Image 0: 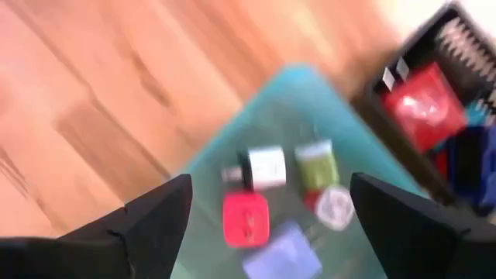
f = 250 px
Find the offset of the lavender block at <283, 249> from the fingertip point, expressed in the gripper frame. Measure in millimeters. right 14 millimetres, then down 101 millimetres, then forward 64 millimetres
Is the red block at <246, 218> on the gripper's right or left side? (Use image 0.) left
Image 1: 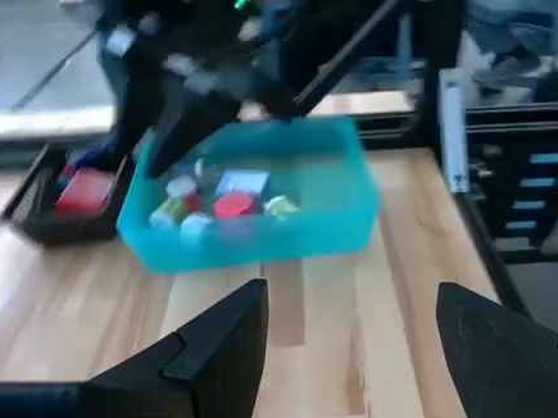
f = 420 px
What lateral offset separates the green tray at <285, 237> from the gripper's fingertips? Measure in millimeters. left 40 millimetres
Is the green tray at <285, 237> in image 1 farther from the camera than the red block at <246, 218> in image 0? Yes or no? yes
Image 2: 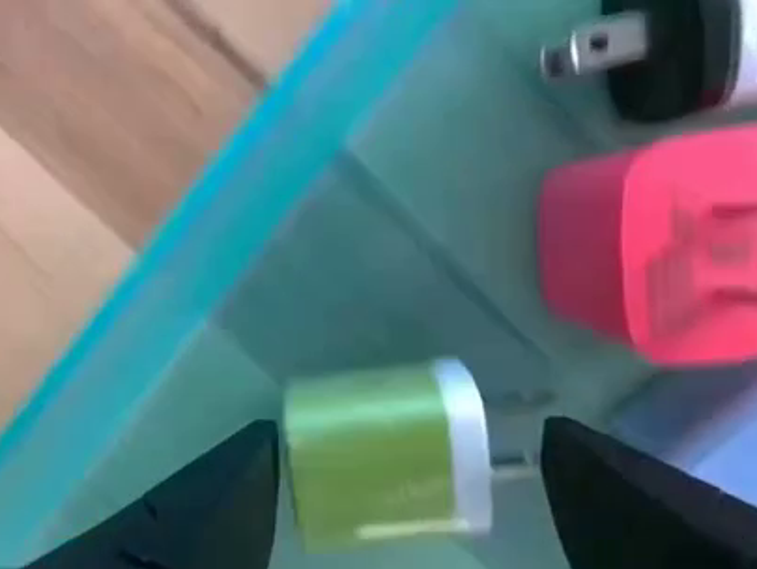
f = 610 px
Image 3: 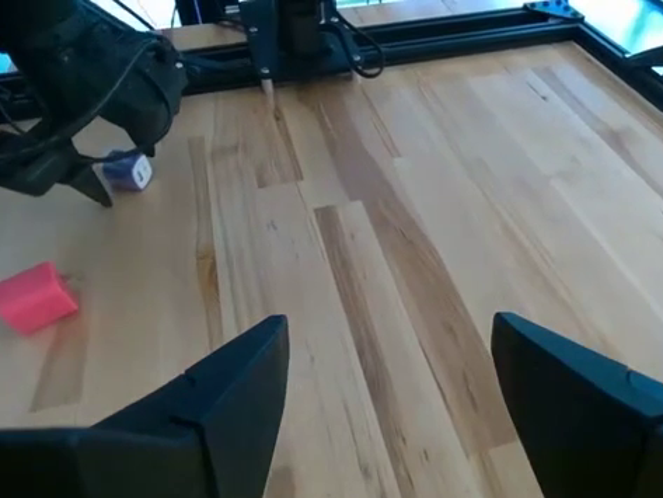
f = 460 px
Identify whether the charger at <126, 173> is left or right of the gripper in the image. left
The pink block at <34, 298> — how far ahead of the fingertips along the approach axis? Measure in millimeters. 185 millimetres
